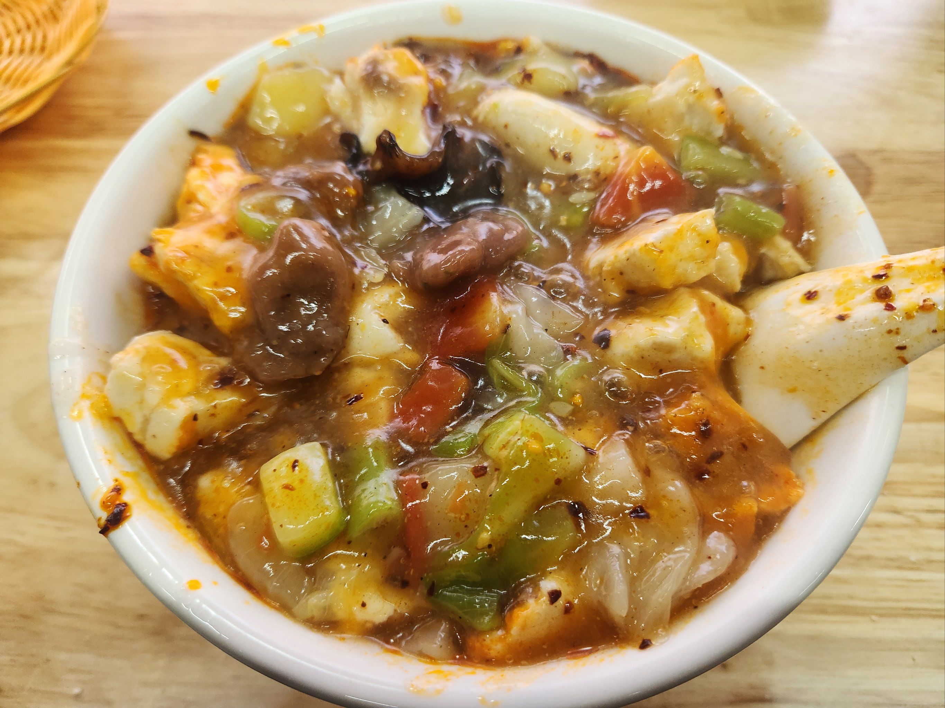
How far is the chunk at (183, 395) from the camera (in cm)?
14.2
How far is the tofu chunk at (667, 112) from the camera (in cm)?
18.2
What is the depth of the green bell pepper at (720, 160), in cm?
17.7
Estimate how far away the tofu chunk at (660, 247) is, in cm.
16.1
